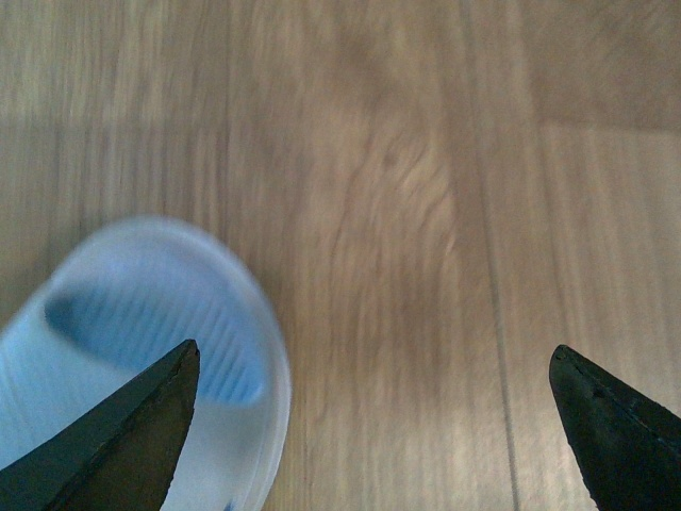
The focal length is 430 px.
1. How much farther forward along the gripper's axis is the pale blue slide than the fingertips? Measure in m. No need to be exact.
0.08 meters
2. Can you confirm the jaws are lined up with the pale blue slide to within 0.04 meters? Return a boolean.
False
